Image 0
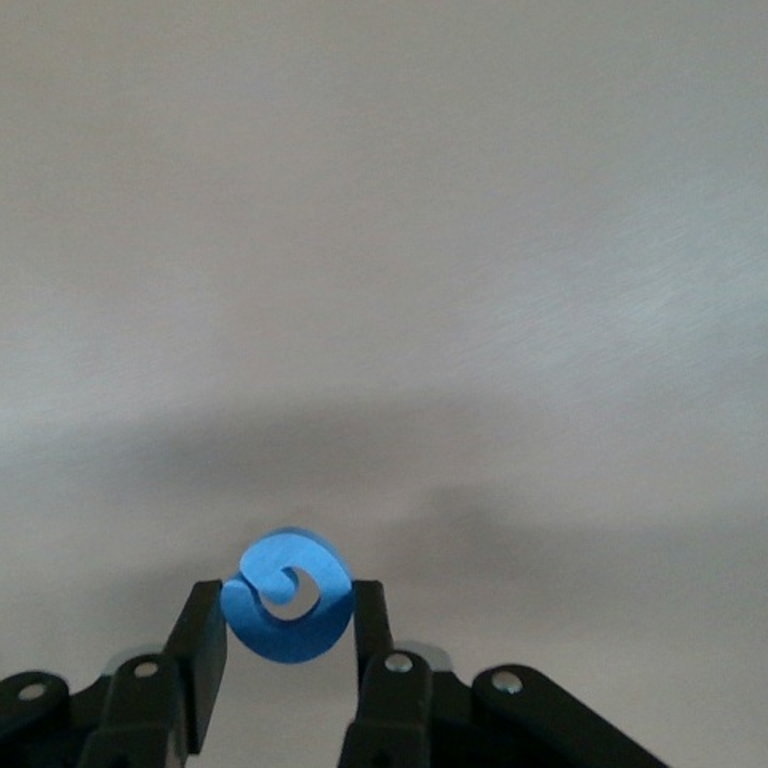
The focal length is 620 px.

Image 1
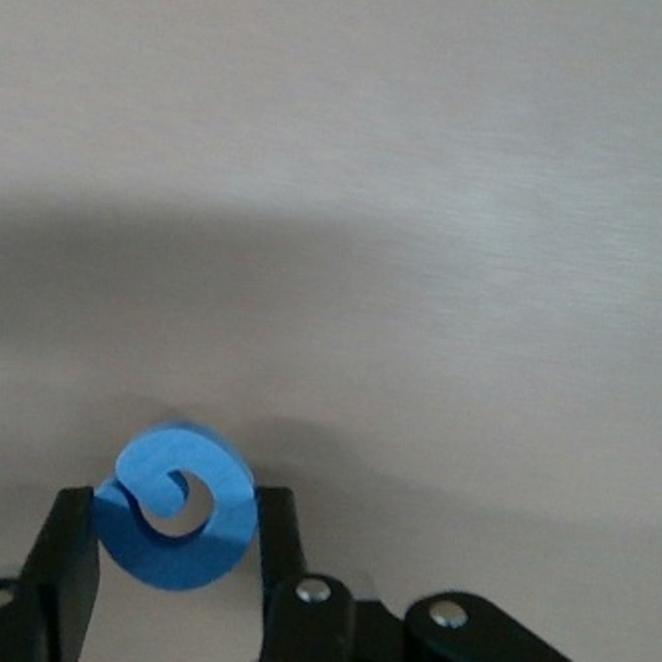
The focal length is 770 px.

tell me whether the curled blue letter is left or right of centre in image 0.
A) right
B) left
B

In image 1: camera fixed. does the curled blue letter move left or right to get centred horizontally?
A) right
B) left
A

